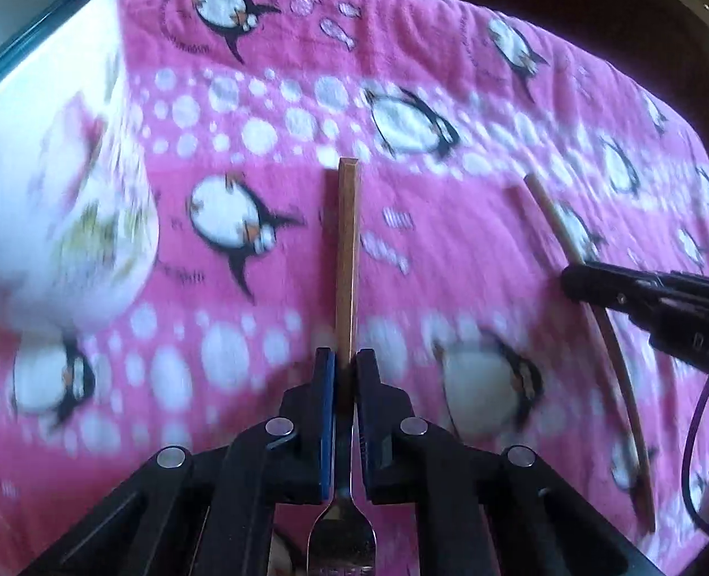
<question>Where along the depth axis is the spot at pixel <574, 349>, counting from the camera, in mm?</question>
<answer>151 mm</answer>
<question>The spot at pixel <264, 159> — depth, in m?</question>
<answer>0.156 m</answer>
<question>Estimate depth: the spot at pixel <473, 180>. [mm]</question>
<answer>177 mm</answer>
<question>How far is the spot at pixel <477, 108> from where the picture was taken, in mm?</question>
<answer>194 mm</answer>
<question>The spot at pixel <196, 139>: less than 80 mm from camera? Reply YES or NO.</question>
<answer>NO</answer>
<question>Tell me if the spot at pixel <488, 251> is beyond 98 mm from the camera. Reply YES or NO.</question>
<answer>YES</answer>
